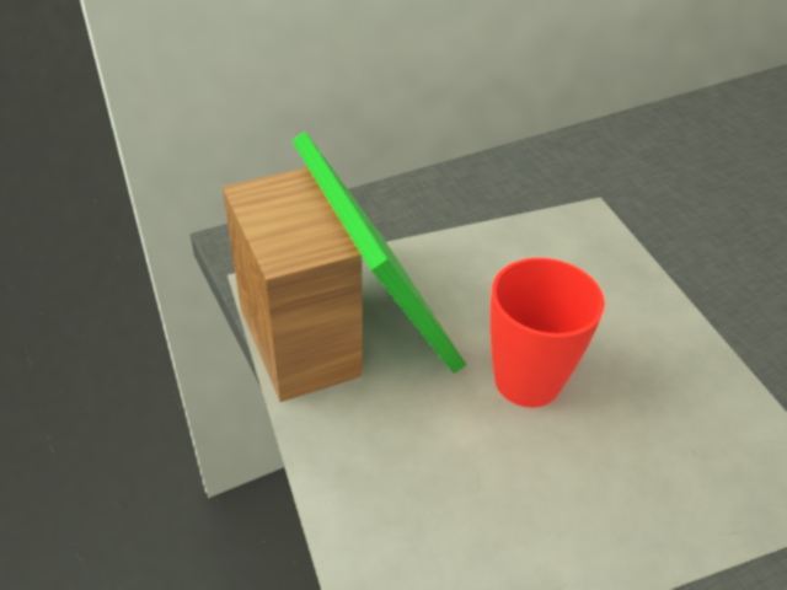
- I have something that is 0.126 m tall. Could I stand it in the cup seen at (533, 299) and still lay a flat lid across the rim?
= No.
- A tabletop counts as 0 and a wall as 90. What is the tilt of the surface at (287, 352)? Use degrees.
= 90
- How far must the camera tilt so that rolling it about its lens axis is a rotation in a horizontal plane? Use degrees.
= 45
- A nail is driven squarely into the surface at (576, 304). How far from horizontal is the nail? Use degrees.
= 6
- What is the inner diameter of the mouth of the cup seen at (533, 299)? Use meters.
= 0.065
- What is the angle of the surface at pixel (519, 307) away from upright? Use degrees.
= 8
